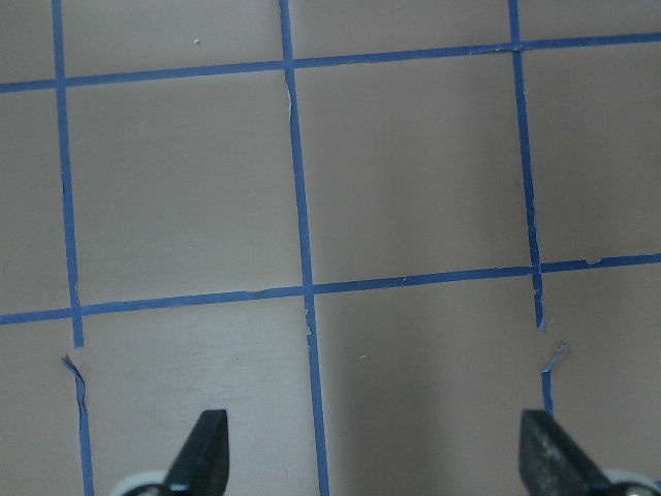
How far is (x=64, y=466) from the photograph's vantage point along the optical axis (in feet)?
1.605

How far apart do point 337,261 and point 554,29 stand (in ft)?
1.122

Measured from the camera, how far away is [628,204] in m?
0.510

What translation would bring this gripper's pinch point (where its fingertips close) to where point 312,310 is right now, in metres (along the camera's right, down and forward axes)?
(-0.036, 0.008, 0.338)

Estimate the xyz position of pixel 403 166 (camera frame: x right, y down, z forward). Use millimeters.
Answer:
(72, -85, 505)

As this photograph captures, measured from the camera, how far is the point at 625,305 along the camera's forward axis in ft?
1.664

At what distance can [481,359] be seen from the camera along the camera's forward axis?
502 mm

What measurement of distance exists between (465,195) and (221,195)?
0.842ft

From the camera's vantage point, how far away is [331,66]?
50.7 cm

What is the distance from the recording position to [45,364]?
491mm

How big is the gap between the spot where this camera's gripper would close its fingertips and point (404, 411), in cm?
36.2

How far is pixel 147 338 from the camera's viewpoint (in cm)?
49.5

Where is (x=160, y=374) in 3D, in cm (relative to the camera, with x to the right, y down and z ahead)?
(-18.1, 13.2, 49.4)

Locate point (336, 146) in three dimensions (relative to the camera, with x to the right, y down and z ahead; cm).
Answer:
(0.1, -10.7, 50.5)

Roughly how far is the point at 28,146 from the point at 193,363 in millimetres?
285

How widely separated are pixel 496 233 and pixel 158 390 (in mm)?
389

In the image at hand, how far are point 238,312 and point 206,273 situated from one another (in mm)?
53

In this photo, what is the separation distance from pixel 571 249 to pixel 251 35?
40.8 cm

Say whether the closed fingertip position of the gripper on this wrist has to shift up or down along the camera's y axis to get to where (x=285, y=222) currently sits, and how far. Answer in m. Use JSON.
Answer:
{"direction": "up", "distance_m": 0.084}

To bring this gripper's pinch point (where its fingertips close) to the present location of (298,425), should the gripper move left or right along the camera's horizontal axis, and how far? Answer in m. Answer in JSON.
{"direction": "left", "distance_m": 0.049}

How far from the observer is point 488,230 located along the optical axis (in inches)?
19.91

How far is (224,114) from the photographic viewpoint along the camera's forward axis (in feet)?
1.650
